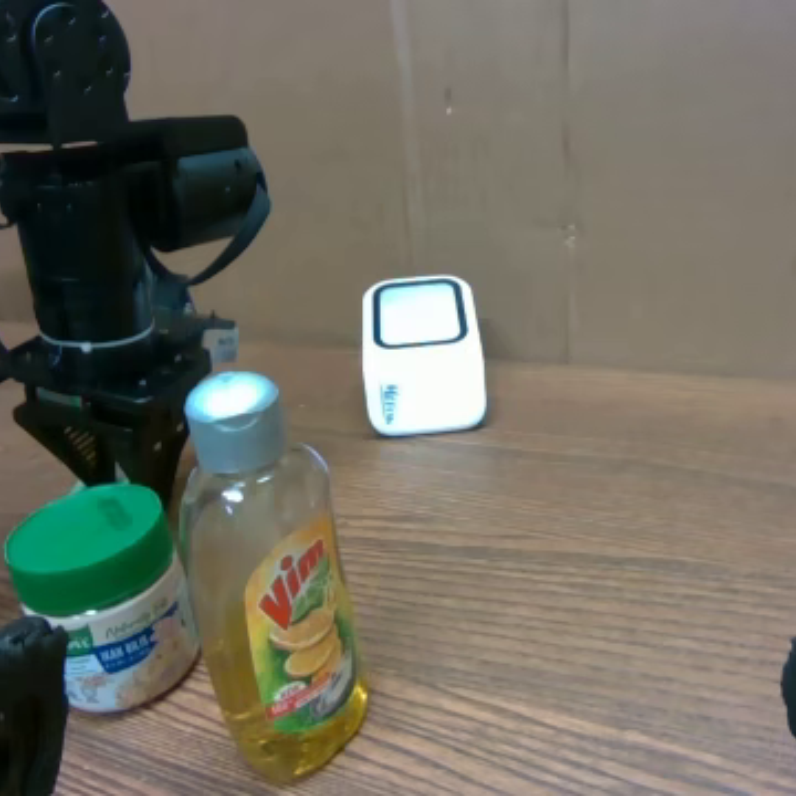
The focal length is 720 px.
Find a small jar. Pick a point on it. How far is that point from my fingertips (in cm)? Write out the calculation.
Where the fingertips would meet: pixel (443, 658), depth ≈ 9.5 cm
Small jar: pixel (89, 553), depth ≈ 29.7 cm
Forward = object depth - fingertip depth = 29.7 - 9.5 = 20.2 cm
Right of the fingertips ≈ -14.8 cm
Down from the fingertips ≈ 3.1 cm
Total distance = √(forward² + right² + down²) = √(20.2² + (-14.8)² + 3.1²) = 25.2 cm
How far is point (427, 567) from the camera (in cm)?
40.3
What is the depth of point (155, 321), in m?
0.380
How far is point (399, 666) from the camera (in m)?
0.338
